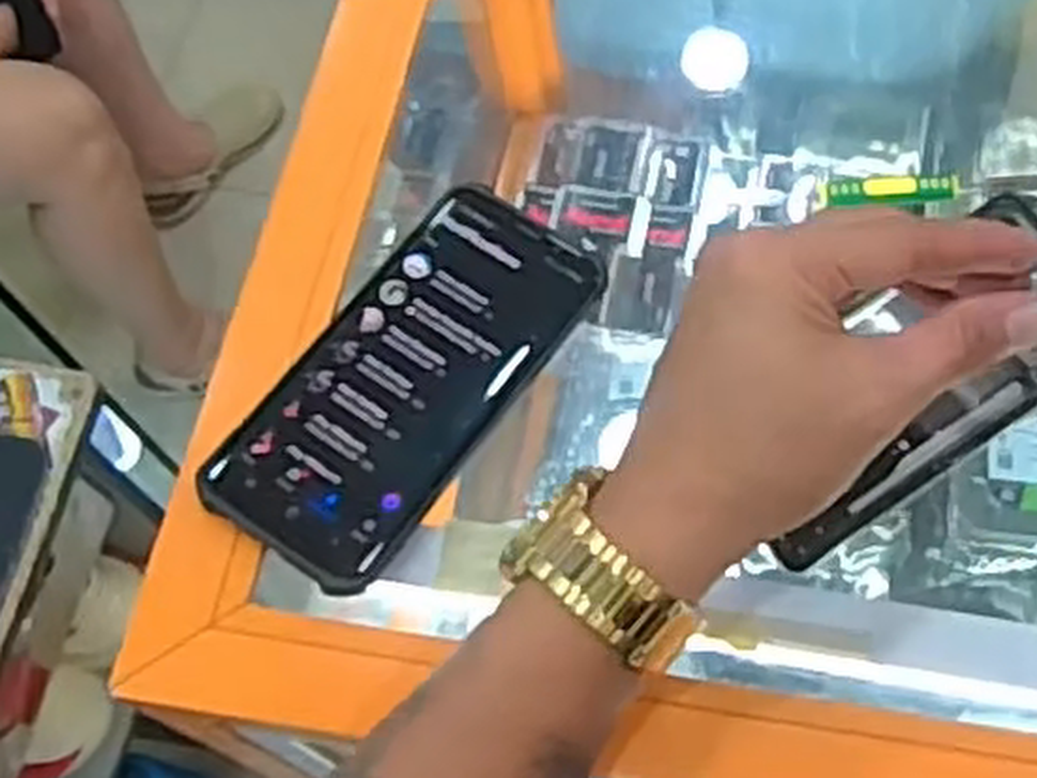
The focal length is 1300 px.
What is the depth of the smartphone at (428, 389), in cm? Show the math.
Edge pixels: (530, 217), (269, 548)
Real size parallel to the image plane ≈ 14.8 cm
Size in pixels = √((530 − 269)² + (548 − 217)²) = 422 px
Distance from the camera = focal length × real size / size in pixels = 1300 × 14.8 / 422 = 45.6 cm
